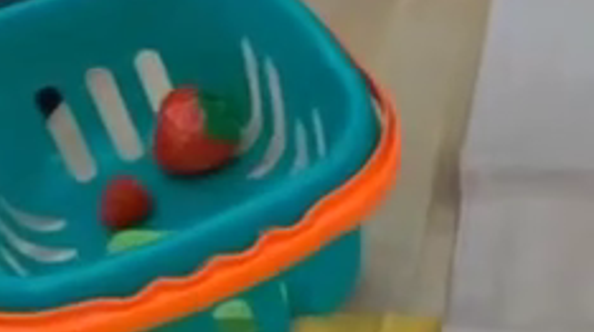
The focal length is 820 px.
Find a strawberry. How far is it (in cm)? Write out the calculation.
Pixel: (194, 127)
Edge pixels: (154, 125), (237, 142)
Apparent size = √((237 - 154)² + (142 - 125)²) = 85 px
Physical size ≈ 4.0 cm
Distance = focal length × physical size / apparent size = 820 × 4.0 / 85 = 38.6 cm
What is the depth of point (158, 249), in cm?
25.2
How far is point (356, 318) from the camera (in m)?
0.339
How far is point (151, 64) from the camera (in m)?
0.438
